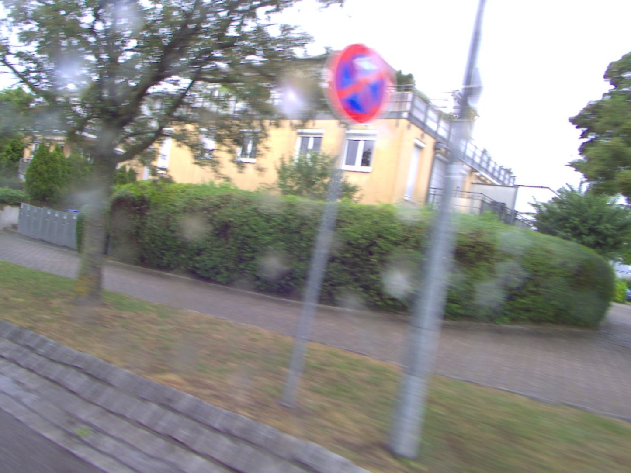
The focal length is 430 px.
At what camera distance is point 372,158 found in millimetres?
15522

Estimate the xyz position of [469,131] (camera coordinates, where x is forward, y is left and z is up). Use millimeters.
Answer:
(2873, -998, 657)

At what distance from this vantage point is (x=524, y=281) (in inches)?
354

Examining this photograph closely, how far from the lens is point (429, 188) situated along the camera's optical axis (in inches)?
677

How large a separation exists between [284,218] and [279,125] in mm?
5609

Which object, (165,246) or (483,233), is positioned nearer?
(483,233)

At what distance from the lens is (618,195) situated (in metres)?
9.19

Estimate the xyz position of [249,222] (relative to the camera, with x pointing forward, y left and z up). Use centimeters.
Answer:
(998, 154, 31)

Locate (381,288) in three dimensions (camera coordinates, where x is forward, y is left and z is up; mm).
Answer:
(8914, -1332, -1036)

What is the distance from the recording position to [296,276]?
9.34m

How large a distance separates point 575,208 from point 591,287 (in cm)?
1808

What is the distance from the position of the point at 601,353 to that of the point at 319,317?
4.98 metres

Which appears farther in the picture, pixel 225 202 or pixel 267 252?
pixel 225 202

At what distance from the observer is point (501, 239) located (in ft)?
28.4

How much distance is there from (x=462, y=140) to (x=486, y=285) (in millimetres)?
6389

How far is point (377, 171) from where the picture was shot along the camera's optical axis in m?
15.4

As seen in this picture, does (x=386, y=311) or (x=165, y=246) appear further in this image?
(x=165, y=246)

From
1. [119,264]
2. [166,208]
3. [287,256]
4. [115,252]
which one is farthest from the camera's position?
[115,252]

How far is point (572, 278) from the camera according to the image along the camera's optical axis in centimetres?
911

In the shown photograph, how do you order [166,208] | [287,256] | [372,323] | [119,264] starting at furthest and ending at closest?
[119,264]
[166,208]
[287,256]
[372,323]

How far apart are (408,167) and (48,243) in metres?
13.4

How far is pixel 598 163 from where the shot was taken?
9.02 metres

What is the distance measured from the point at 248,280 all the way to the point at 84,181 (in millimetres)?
14285
